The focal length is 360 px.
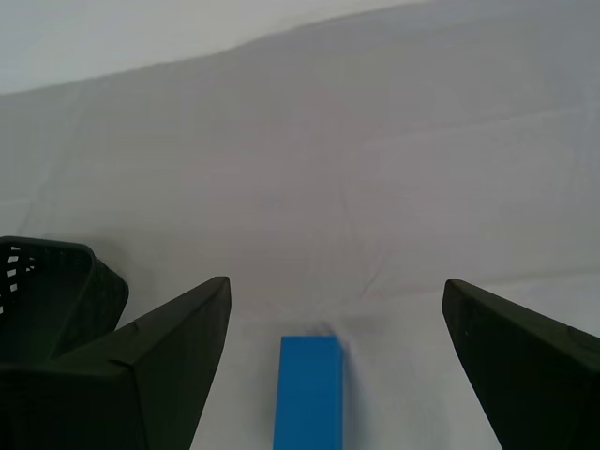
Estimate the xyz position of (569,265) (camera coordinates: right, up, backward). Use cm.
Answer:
(20.7, -3.0, -28.1)

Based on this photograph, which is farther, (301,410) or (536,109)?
(536,109)

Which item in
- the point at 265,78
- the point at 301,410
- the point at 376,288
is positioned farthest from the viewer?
the point at 265,78

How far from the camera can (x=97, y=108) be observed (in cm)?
49.0

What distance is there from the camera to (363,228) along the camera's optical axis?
0.330m

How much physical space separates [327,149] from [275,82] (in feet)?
0.438

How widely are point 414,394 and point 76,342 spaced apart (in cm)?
26.2

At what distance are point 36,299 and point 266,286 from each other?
0.798ft

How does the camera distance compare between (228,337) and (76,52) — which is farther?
(76,52)

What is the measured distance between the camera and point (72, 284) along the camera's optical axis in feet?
1.198

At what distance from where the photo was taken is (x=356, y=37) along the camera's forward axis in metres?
0.463

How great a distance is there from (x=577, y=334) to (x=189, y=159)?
0.402m

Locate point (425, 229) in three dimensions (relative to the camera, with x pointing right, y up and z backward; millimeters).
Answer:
(105, -2, -318)

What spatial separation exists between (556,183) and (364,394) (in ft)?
0.808

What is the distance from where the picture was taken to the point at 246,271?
331mm

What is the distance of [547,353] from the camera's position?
0.065 m

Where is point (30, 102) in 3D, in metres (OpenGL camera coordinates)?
(-0.397, 0.180, -0.516)

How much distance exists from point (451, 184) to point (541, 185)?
0.249ft

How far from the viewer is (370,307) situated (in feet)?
0.966

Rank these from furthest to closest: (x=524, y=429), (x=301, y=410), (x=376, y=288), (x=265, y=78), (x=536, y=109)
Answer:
(x=265, y=78), (x=536, y=109), (x=376, y=288), (x=301, y=410), (x=524, y=429)

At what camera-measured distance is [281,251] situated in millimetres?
334

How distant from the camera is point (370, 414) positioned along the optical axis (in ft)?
0.842

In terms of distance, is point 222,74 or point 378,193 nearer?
point 378,193
